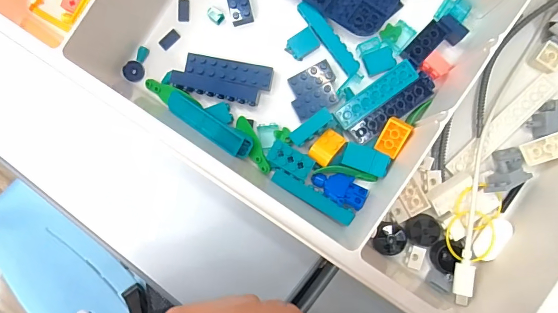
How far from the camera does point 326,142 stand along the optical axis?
0.870ft

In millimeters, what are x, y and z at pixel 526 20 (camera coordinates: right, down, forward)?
(175, -96, 270)

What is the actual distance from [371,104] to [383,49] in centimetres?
4.1

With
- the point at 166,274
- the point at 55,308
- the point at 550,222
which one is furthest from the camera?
the point at 55,308

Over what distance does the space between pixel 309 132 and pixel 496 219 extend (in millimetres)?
144

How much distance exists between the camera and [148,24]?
0.937 ft

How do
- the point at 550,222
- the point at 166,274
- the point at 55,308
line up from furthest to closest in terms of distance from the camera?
1. the point at 55,308
2. the point at 166,274
3. the point at 550,222

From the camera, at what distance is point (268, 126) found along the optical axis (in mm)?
279

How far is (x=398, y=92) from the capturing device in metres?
0.270

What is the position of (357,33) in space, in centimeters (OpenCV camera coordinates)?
(5.7, -8.9, 27.6)

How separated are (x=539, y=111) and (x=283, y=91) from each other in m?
0.181

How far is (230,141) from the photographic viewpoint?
10.45 inches

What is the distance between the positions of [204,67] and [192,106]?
0.029 meters

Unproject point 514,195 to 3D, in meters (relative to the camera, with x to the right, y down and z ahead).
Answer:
(0.167, 0.028, 0.269)

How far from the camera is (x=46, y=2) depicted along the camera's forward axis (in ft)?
0.961

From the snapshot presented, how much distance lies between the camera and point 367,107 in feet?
0.882

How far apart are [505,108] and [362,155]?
0.358 feet

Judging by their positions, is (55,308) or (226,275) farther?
(55,308)

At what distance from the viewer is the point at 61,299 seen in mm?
572

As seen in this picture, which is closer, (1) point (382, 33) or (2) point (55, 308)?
(1) point (382, 33)

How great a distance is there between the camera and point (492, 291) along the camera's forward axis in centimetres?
24.5

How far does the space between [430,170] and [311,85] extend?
0.104 m

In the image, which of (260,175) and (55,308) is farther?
(55,308)
